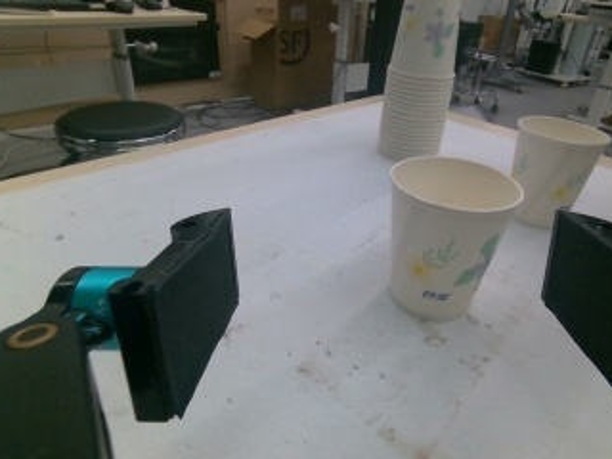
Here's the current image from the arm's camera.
How far back from the lens is the cardboard box seen at (293, 41)? Roughly is fine. Tell me briefly. -> 8 feet or so.
